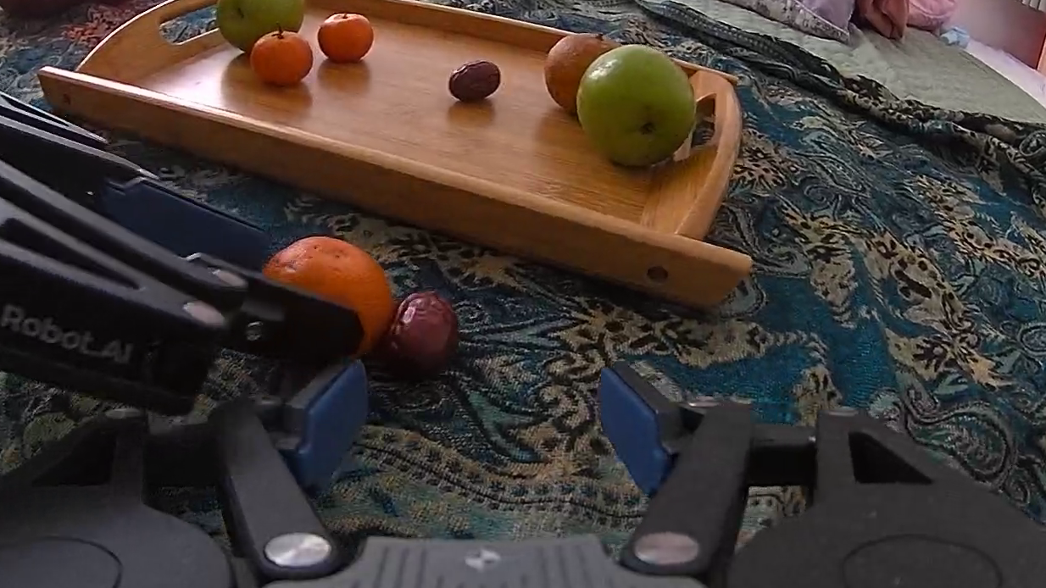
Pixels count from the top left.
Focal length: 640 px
The range from the camera to the orange near x=325, y=267 is 17.6 centimetres.
From the image, the width of the large green apple near x=636, y=102 is estimated at 5.7 centimetres.
The image puts the wooden tray at a depth of 22.8 centimetres.
